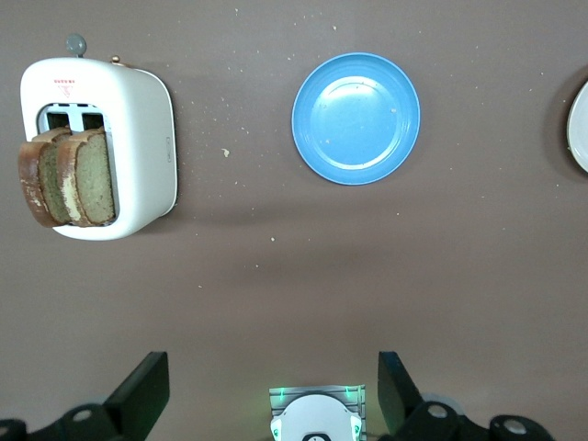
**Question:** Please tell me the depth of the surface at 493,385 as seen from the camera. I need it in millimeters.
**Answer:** 718

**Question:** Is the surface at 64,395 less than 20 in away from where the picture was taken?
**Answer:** no

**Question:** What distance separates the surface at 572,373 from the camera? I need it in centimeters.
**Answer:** 70.9

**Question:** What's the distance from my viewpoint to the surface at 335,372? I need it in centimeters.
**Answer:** 71.0

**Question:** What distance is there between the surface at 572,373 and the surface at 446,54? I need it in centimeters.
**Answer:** 66.8

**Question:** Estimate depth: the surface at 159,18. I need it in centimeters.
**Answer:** 53.0

